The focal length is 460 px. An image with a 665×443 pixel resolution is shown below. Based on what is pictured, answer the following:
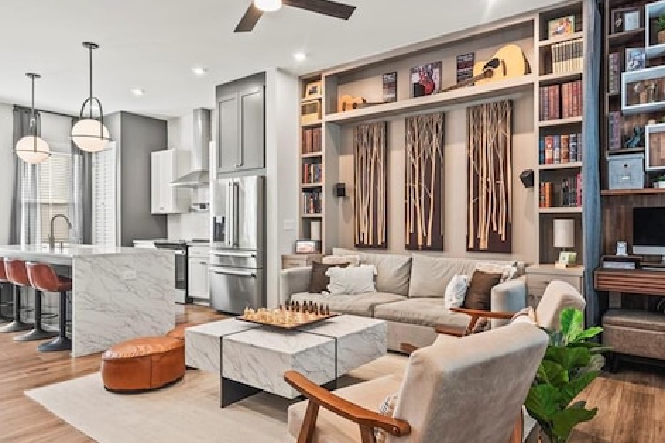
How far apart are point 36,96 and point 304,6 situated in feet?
18.0

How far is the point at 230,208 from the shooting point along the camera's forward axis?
6.02 m

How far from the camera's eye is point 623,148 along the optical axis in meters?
3.73

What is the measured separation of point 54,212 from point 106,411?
600 cm

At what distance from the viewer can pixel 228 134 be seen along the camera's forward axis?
626cm

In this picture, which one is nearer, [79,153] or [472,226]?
[472,226]

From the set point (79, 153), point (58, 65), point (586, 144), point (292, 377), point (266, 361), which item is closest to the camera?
point (292, 377)

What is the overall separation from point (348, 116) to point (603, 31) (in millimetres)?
2664

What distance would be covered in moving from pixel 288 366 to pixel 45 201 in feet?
22.6

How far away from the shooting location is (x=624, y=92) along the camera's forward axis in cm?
368

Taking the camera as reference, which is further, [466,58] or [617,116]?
[466,58]

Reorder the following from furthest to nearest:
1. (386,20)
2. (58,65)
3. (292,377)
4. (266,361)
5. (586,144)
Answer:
1. (58,65)
2. (386,20)
3. (586,144)
4. (266,361)
5. (292,377)

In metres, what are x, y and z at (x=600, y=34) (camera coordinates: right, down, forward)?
(2.22, -1.54, 3.80)

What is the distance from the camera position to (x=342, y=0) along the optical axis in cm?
396

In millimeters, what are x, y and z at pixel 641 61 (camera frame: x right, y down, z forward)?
(2471, -1276, 3656)

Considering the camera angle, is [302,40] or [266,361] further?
[302,40]

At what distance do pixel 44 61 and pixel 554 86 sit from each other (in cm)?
542

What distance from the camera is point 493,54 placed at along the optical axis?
4631mm

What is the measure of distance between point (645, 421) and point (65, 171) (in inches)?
335

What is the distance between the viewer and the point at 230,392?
3016 mm

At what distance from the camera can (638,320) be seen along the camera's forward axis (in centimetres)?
339

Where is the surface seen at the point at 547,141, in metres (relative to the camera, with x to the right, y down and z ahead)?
(1.89, -0.70, 4.04)

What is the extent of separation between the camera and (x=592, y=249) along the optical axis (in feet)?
11.7
